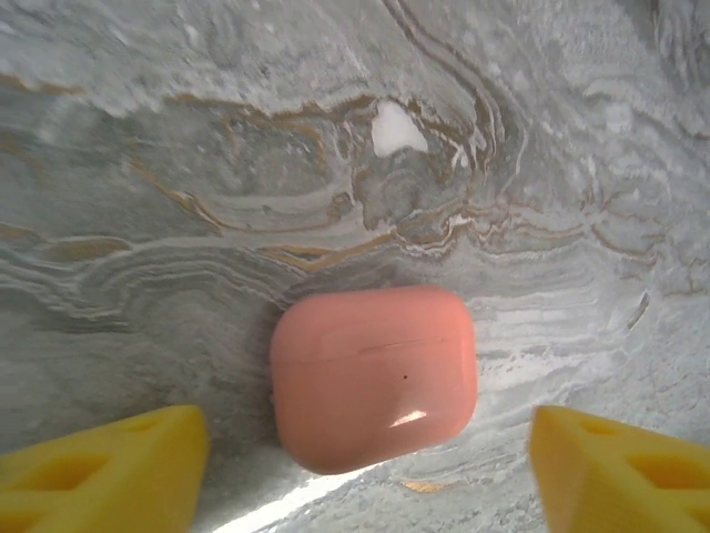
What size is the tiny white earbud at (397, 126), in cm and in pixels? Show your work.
True size ≈ 1.5 cm
Endpoints: (394, 102), (400, 148)
Size in pixels = √((400 − 394)² + (148 − 102)²) = 46 px
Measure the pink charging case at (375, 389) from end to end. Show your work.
True size ≈ 4.3 cm
Endpoints: (367, 290), (381, 461)
Size in pixels = √((381 − 367)² + (461 − 290)²) = 172 px
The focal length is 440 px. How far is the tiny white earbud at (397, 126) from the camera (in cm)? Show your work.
Depth = focal length × true size ÷ size in pixels = 440 × 1.5 ÷ 46 = 14.3 cm
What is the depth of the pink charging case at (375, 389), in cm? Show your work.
Depth = focal length × true size ÷ size in pixels = 440 × 4.3 ÷ 172 = 11.0 cm
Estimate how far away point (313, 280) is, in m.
0.12
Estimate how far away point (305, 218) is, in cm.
12.3
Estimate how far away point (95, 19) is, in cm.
10.0
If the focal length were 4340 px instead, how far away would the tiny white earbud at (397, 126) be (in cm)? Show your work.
Depth = focal length × true size ÷ size in pixels = 4340 × 1.5 ÷ 46 = 141.5 cm
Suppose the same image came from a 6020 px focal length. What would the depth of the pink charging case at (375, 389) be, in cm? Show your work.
Depth = focal length × true size ÷ size in pixels = 6020 × 4.3 ÷ 172 = 150.5 cm
